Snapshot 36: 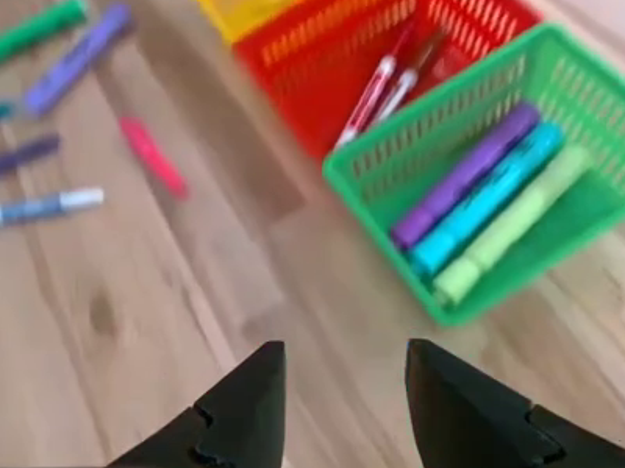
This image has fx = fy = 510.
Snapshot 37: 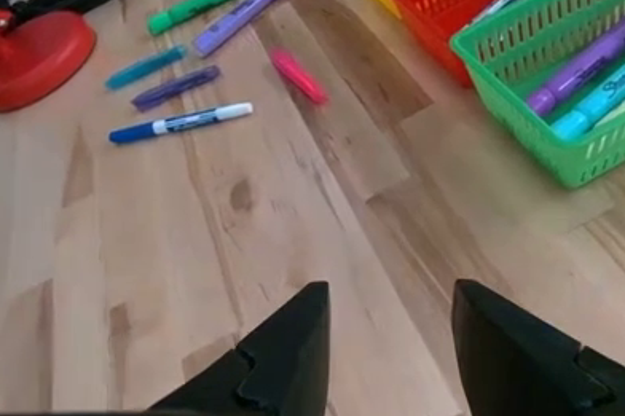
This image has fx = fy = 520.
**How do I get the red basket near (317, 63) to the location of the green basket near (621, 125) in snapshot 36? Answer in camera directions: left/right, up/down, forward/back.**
15.6 cm to the right, then 7.0 cm down, then 9.3 cm back

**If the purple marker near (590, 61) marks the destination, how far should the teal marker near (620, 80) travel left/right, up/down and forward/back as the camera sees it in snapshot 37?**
0.9 cm to the left, then 1.7 cm up, then 1.9 cm forward

